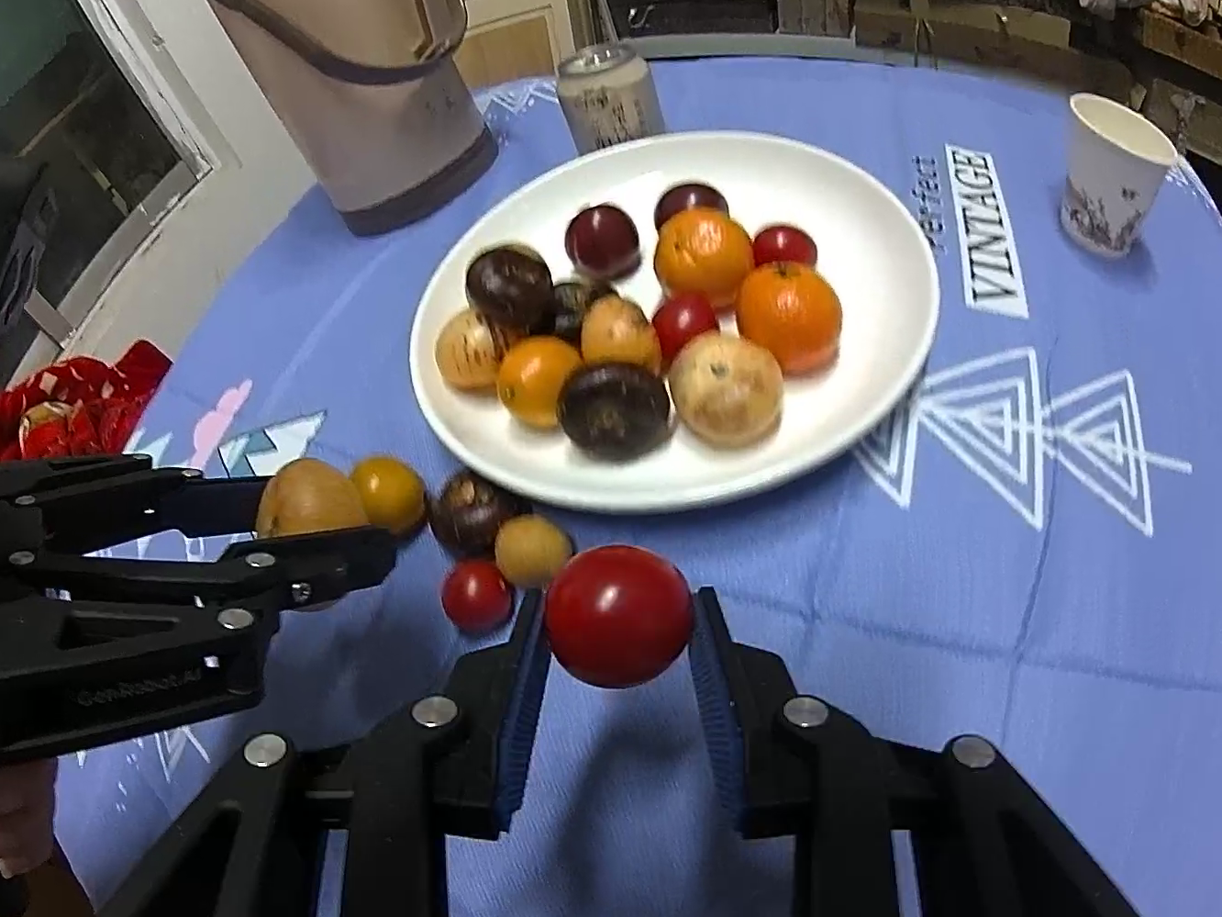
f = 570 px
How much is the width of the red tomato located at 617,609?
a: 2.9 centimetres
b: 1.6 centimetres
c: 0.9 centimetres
a
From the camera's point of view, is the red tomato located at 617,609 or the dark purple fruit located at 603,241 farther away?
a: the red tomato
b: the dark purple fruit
b
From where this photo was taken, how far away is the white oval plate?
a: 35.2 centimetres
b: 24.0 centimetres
b
